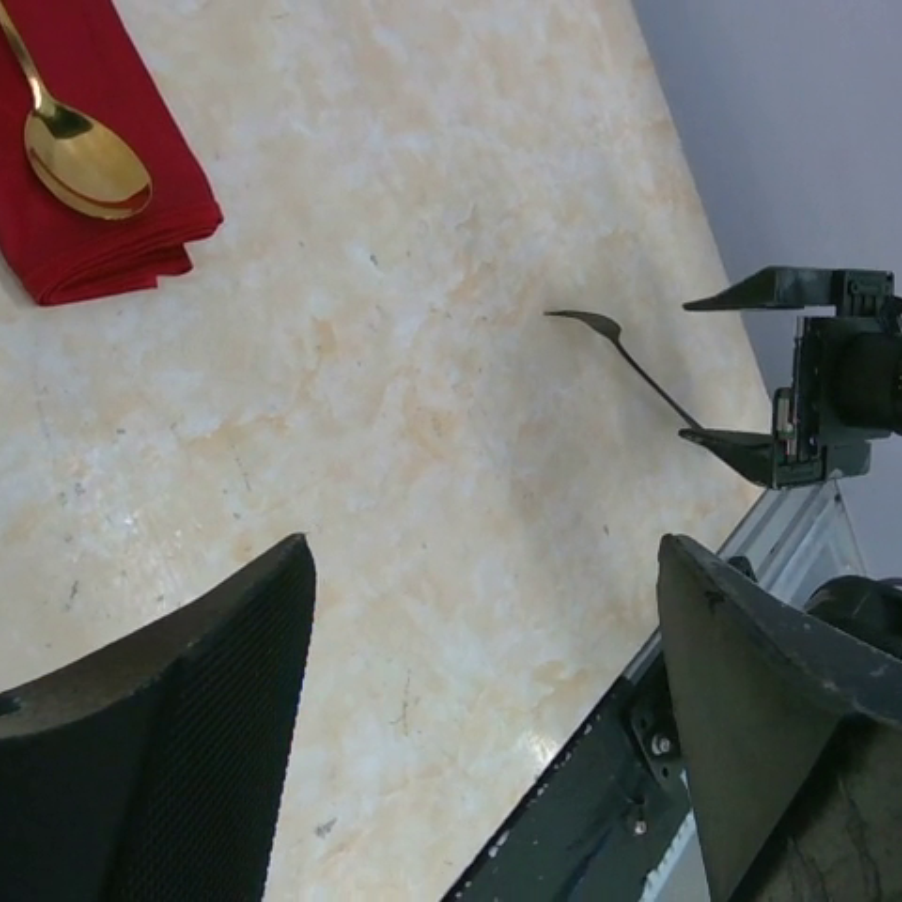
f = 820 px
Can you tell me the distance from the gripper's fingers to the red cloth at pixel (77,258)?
Roughly 239 mm

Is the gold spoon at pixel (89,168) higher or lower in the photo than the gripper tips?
Higher

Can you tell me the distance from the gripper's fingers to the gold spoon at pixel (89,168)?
Roughly 250 mm

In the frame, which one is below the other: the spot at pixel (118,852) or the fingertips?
The spot at pixel (118,852)

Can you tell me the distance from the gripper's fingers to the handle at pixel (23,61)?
Roughly 289 mm

